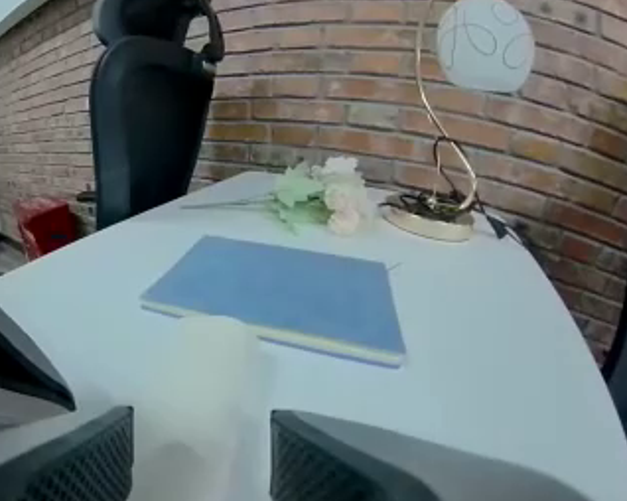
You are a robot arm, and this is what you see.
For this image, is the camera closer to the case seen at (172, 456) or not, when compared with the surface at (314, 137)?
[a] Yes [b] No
[a] Yes
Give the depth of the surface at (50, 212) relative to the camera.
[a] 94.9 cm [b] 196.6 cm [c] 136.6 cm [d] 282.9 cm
[a] 94.9 cm
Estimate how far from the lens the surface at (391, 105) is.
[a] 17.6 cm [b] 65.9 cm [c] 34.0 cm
[b] 65.9 cm
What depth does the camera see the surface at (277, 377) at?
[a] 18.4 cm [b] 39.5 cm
[a] 18.4 cm
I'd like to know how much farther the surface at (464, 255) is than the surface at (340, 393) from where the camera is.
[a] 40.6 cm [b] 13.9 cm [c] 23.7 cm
[c] 23.7 cm
